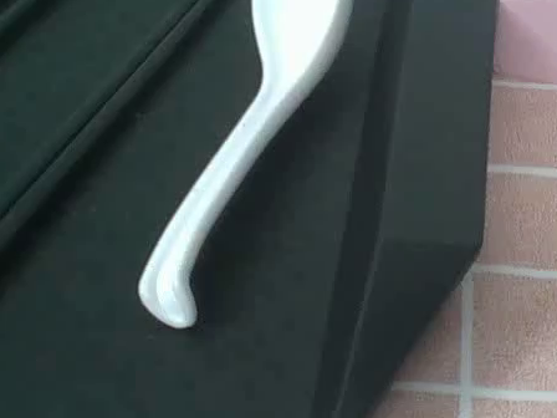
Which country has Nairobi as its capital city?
Kenya
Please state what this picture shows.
The picture shows a glossy white spoon, partly cut off at the top, lying on a black surface with a raised edge.
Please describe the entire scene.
A shiny white spoon with a curved handle rests on a dark, ridged object that resembles a tray. To the right, a pinkish surface with pale lines forming a tile-like pattern is visible beneath the dark object.
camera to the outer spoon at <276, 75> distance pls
34.5 cm
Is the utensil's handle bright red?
No, the handle is white.
